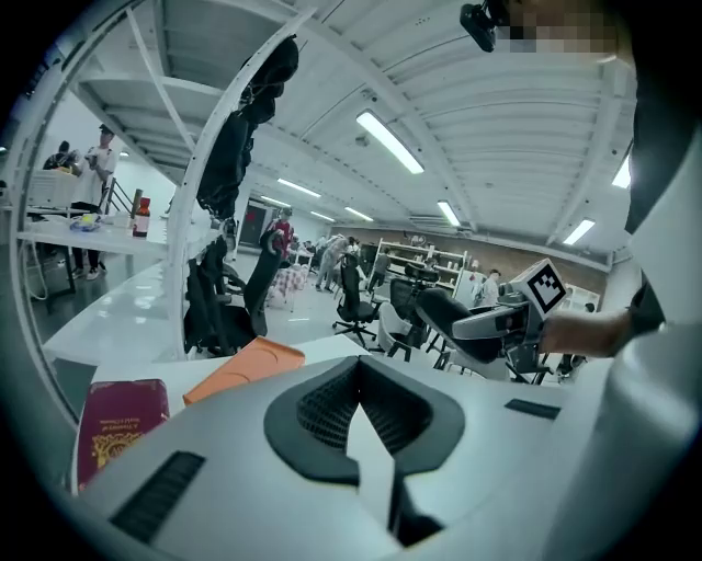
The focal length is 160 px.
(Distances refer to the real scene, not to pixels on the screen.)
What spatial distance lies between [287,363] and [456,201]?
400.1cm

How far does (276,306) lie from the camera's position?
2.56 m

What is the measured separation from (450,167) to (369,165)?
1.48 m

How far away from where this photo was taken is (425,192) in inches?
125.04

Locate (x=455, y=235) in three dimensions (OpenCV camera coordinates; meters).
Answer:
(2.936, -1.221, 4.210)

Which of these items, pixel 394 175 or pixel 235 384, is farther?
pixel 394 175

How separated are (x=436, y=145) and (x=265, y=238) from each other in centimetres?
234.8

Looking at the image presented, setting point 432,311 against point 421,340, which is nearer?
point 432,311

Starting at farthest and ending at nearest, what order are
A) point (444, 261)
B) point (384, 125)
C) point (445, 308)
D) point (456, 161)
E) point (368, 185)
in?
point (444, 261) → point (368, 185) → point (456, 161) → point (384, 125) → point (445, 308)

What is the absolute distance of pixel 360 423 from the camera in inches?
11.85

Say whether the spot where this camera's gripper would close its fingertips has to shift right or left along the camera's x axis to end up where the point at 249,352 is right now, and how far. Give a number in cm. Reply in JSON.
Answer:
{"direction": "left", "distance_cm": 24.7}

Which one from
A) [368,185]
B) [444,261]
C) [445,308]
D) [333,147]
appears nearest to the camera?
[445,308]

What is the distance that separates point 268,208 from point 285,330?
4409 mm

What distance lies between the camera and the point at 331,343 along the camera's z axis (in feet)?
2.02

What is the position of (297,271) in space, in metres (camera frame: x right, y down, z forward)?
(-0.801, -0.097, 2.360)

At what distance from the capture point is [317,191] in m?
4.72

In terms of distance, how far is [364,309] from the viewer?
83.27 inches

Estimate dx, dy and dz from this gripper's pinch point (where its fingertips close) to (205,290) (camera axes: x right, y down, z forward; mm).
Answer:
(-431, -15, 276)

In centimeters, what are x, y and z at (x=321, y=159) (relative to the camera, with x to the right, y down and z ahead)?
(-56.7, -220.1, 267.1)

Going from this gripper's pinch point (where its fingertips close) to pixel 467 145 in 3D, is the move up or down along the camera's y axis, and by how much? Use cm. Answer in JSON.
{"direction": "up", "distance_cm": 175.5}

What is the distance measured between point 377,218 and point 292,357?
5.18 m

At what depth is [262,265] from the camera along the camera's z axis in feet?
3.66

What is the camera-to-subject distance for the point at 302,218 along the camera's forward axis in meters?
5.08

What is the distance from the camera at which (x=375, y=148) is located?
223.9 cm

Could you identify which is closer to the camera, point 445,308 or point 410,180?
point 445,308

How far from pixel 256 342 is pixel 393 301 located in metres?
1.48

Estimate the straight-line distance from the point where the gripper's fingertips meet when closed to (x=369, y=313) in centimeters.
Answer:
195.8
